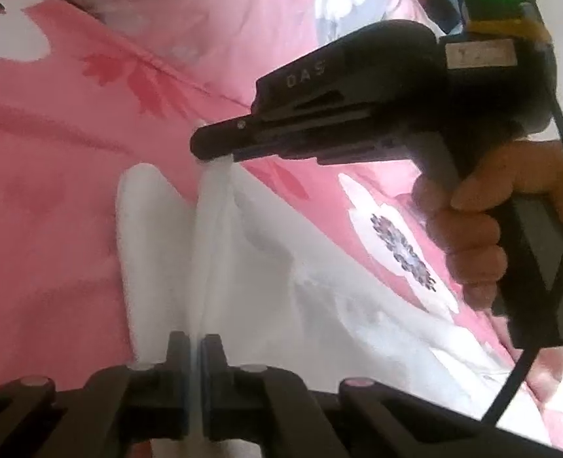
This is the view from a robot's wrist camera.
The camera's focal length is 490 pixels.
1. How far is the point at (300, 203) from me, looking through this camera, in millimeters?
471 mm.
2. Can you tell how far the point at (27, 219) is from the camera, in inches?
6.8 in.
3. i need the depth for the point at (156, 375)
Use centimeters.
9.8 cm.
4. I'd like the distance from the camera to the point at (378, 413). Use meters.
0.080 m.
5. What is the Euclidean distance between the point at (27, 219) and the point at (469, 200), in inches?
7.1 in.
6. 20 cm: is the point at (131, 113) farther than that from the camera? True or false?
True.
